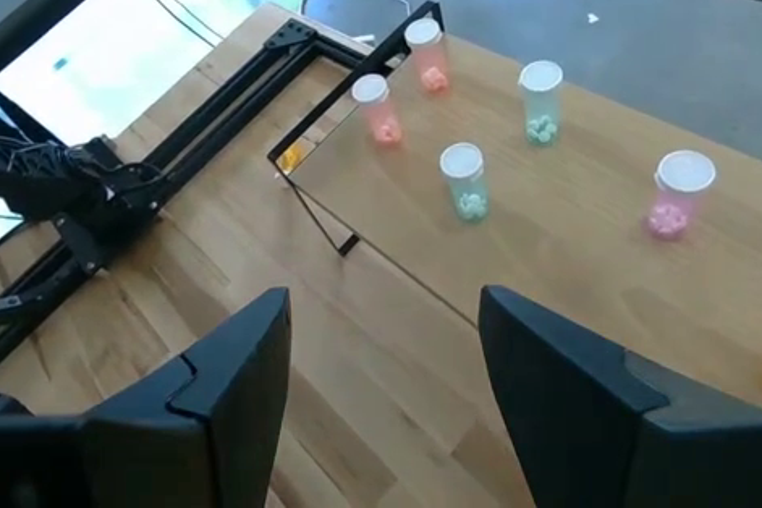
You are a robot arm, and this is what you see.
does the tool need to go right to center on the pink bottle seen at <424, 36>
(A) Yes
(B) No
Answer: A
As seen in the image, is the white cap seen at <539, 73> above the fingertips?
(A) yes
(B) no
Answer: A
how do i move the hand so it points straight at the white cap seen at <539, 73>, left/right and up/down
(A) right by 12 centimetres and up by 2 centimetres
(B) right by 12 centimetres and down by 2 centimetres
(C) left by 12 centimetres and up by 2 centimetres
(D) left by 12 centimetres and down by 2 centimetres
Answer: A
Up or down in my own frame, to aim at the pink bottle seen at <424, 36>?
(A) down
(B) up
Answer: B
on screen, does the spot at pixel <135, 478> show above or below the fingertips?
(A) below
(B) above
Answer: A
